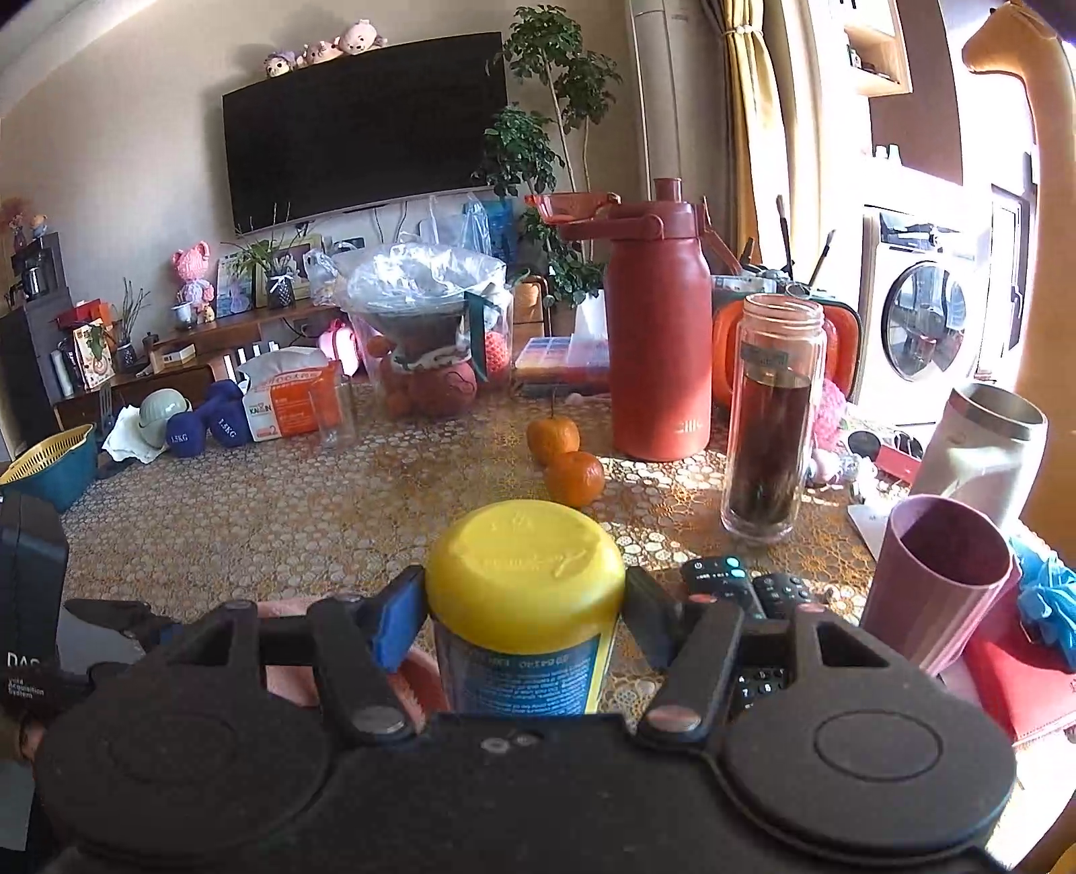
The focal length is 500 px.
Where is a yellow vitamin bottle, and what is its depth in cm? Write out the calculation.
Position in the image: (524, 581)
Endpoints: (430, 607), (620, 607)
Apparent size = 620 - 430 = 190 px
Physical size: about 4.7 cm
Distance from the camera = focal length * physical size / apparent size = 500 * 4.7 / 190 = 12.4 cm
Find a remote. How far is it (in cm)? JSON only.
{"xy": [782, 593], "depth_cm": 28.5}
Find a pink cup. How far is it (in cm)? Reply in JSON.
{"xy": [947, 563], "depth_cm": 20.0}
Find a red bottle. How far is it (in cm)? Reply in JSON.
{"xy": [659, 314], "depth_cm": 41.6}
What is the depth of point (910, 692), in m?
0.050
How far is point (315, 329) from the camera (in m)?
2.010
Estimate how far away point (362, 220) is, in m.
1.850
